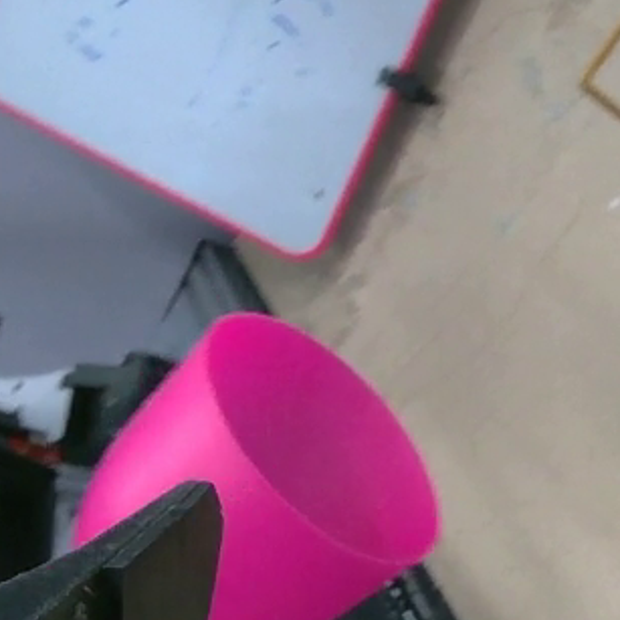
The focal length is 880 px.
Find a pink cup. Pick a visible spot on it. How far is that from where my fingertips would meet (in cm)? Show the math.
Where the fingertips would meet: pixel (424, 491), depth ≈ 15.0 cm
Pink cup: pixel (265, 423), depth ≈ 25.1 cm
Ahead = object depth - fingertip depth = 25.1 - 15.0 = 10.1 cm
Right of the fingertips ≈ -4.7 cm
Down from the fingertips ≈ -0.9 cm
Straight-line distance = √(ahead² + right² + down²) = √(10.1² + (-4.7)² + (-0.9)²) = 11.2 cm
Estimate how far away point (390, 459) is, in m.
0.268
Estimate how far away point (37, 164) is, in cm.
75.9
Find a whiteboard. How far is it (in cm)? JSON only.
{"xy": [194, 25], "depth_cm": 60.5}
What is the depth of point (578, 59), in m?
0.500
